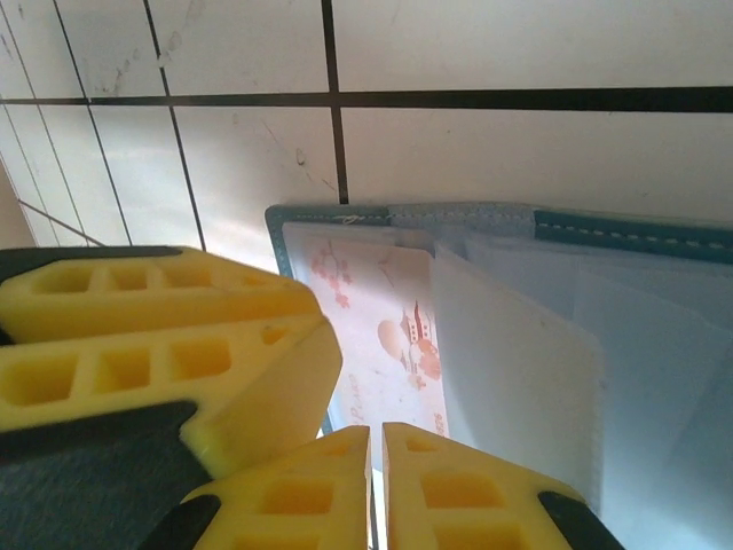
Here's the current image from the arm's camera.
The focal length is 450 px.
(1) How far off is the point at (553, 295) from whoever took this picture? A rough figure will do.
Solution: 97 mm
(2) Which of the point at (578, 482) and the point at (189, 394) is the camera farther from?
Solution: the point at (578, 482)
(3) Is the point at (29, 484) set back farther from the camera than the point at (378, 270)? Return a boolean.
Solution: false
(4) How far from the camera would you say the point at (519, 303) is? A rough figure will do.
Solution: 100 mm
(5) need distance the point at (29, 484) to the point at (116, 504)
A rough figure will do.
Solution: 12 mm
